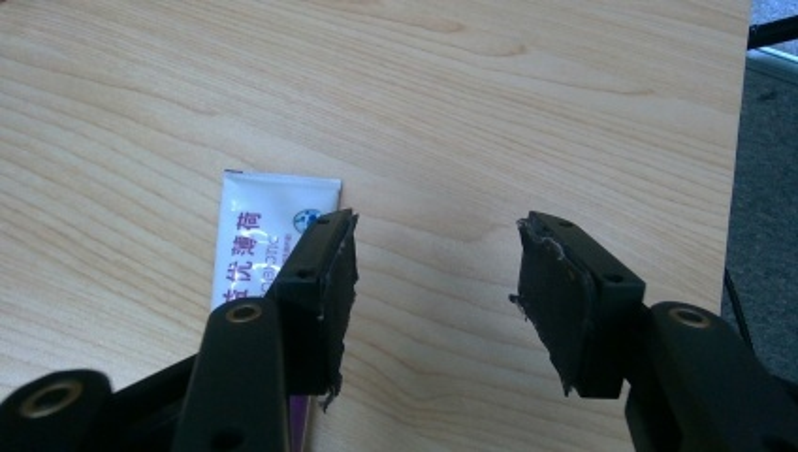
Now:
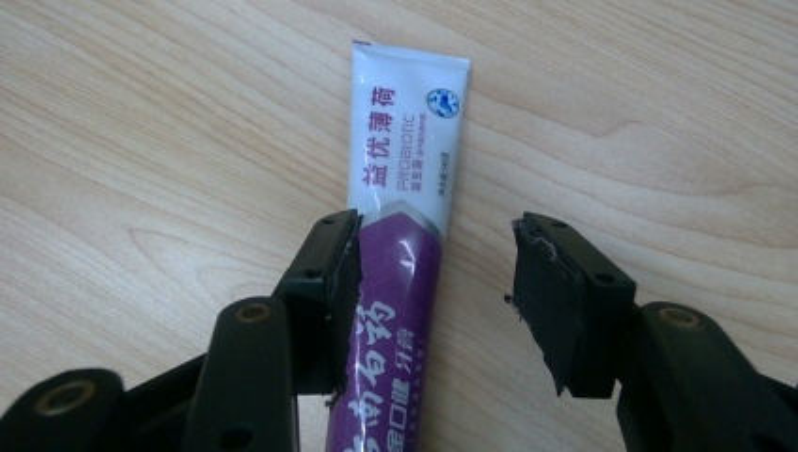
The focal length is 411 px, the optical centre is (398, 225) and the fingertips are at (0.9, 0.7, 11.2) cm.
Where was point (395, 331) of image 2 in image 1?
out of view
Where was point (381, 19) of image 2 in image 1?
[257, 149]
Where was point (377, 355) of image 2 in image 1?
out of view
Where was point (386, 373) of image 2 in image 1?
out of view
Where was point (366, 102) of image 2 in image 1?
[231, 227]
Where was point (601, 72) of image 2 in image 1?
[466, 183]
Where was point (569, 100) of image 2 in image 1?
[438, 210]
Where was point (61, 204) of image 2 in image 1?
out of view
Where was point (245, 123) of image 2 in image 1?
[115, 254]
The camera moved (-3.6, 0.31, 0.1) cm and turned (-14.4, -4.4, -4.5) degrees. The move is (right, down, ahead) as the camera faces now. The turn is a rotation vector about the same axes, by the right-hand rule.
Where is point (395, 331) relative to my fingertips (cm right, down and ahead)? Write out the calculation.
Same point in image 1: out of view, so can't triangulate
Depth by eye ≈ 12.7 cm
Right of the camera = (x - centre x) × depth / focal length = (395 - 398) × 12.7 / 411 = -0.1 cm
Down from the camera = (y - centre y) × depth / focal length = (331 - 225) × 12.7 / 411 = 3.3 cm
Offset = (right, down, depth) - fingertips = (-0.1, 3.3, 12.7) - (0.9, 0.7, 11.2) = (-1.0, 2.6, 1.5) cm
Between the fingers? no
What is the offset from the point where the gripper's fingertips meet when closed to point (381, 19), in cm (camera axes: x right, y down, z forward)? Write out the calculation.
Same point in image 1: (257, 149)
Lens distortion: small
Corrected for the turn = (257, 149) rotated by (14.4, 4.4, 4.5) degrees = (292, 27)
Parallax in x = 292 - 381 = -89 px
Pixels from centre = 292 - 398 = -106 px
Depth = (focal length × move right - pixels from centre × move ahead) / parallax = (411 × (-3.6) - (-106) × 0.1) / (-89) = (-1479.6 - (-10.6)) / (-89) = -1469 / (-89) = 16.5 cm
Right of the camera = (x - centre x) × depth / focal length = (381 - 398) × 16.5 / 411 = -0.7 cm
Down from the camera = (y - centre y) × depth / focal length = (19 - 225) × 16.5 / 411 = -8.3 cm
Offset = (right, down, depth) - fingertips = (-0.7, -8.3, 16.5) - (0.9, 0.7, 11.2) = (-1.6, -9.0, 5.3) cm
Between the fingers? no
